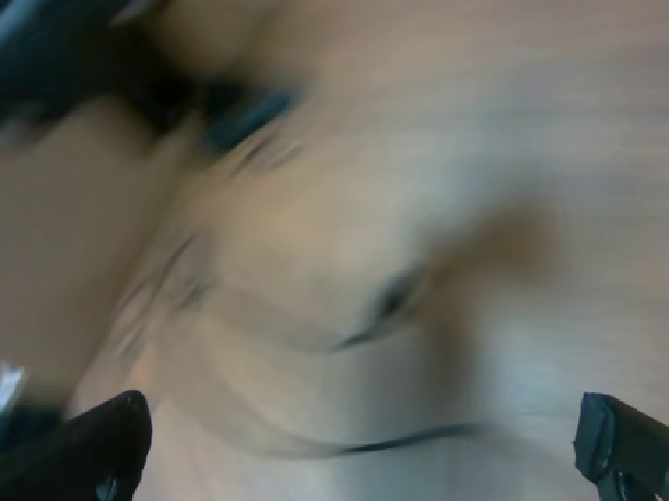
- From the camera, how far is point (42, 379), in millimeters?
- 798 millimeters
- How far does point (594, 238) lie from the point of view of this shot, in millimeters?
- 225 millimeters
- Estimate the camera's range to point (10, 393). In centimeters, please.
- 77.7 centimeters
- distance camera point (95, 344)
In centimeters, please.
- 81.8 centimeters
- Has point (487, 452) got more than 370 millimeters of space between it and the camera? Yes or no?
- No
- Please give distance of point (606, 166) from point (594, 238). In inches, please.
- 1.7 inches
